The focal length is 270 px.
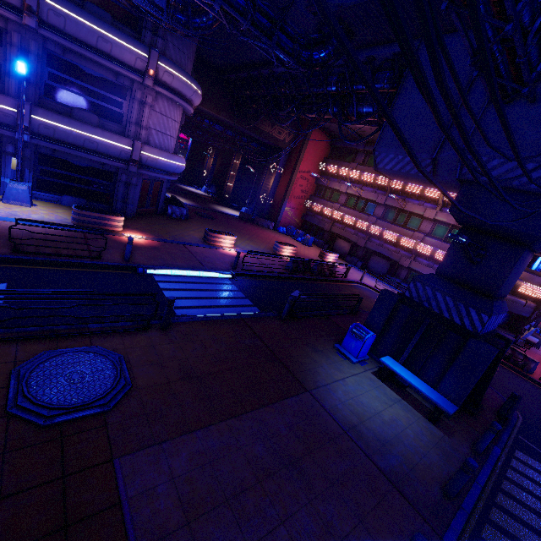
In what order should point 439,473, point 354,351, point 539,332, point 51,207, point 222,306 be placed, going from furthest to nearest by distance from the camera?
point 539,332
point 51,207
point 222,306
point 354,351
point 439,473

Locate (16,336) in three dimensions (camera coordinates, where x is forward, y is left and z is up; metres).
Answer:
(6.07, 5.70, -1.49)

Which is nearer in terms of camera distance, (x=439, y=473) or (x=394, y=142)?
(x=439, y=473)

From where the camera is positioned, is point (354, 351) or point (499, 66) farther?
point (354, 351)

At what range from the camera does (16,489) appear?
382 cm

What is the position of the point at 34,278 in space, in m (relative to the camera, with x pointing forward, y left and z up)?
(8.70, 7.60, -0.26)

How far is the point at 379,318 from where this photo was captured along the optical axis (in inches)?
430

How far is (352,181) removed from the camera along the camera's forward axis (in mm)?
30312

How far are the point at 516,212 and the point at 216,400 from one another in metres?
10.4

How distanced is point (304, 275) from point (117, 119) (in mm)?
14864

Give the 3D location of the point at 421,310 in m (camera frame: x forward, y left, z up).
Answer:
(10.17, -5.67, -1.51)

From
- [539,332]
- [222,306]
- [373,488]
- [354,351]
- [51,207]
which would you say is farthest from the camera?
[539,332]

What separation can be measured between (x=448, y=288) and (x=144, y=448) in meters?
10.3

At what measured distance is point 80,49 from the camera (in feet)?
42.3

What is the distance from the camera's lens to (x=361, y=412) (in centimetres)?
776

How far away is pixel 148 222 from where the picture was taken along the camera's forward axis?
59.5 feet

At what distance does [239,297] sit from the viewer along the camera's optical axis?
41.2ft

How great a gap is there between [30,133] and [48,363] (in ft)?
44.2

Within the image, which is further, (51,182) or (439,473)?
(51,182)

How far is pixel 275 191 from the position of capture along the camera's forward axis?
111 ft

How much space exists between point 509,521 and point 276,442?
5813 millimetres

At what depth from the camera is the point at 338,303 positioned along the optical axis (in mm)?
16562

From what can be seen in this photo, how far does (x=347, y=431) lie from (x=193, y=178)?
53.6 m
